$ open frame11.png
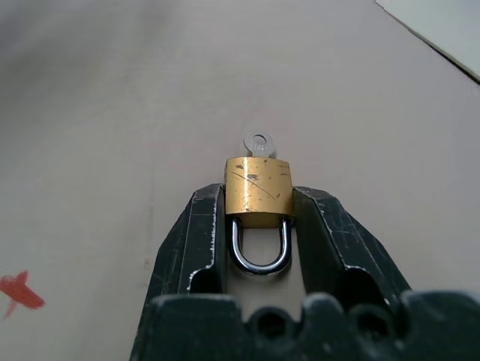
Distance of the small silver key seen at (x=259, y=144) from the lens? 0.119 m
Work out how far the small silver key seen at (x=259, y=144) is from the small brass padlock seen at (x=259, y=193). 0.029 m
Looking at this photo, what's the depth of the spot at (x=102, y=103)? 0.137 m
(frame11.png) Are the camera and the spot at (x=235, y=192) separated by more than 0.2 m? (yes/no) No
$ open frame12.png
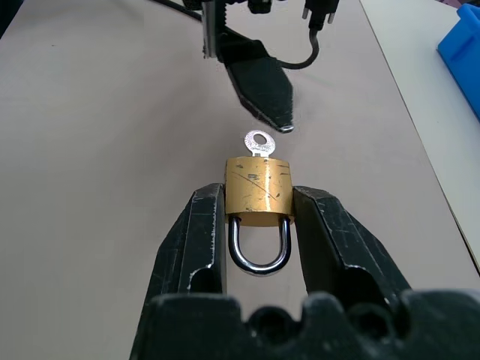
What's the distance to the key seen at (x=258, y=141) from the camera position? 0.134 m
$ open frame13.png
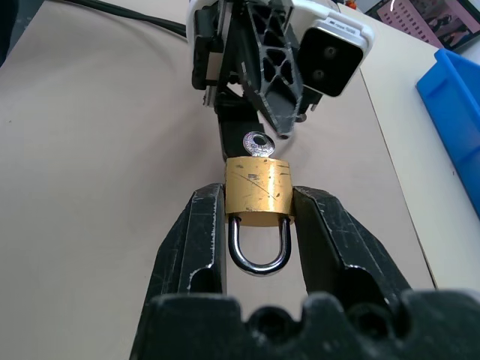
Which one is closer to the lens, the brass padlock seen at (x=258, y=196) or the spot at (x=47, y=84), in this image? The brass padlock seen at (x=258, y=196)
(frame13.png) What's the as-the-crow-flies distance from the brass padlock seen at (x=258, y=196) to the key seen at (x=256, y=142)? 0.052 m
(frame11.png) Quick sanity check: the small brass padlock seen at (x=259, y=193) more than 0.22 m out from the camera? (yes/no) No
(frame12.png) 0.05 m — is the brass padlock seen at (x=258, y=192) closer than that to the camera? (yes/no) No
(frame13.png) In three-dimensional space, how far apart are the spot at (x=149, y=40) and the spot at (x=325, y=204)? 0.280 m
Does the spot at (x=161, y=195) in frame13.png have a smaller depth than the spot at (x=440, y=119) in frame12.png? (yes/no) Yes
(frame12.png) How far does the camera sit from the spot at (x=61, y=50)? 0.230 m
